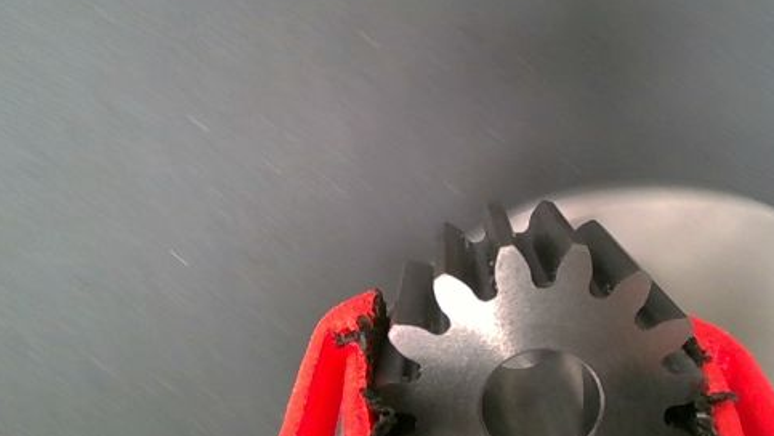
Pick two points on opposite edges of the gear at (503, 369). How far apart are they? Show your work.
Real size ~ 3.6 cm
Edge pixels: (392, 344), (670, 408)
Size in the image = sqrt((670 - 392)**2 + (408 - 344)**2) = 285 px
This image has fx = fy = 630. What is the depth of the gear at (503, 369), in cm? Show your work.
Depth = focal length * real size / size in the image = 630 * 3.6 / 285 = 8.0 cm
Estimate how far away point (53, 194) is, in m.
0.128
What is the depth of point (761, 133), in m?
0.130
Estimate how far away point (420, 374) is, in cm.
7.8
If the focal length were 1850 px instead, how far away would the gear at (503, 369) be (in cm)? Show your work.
Depth = focal length * real size / size in the image = 1850 * 3.6 / 285 = 23.4 cm
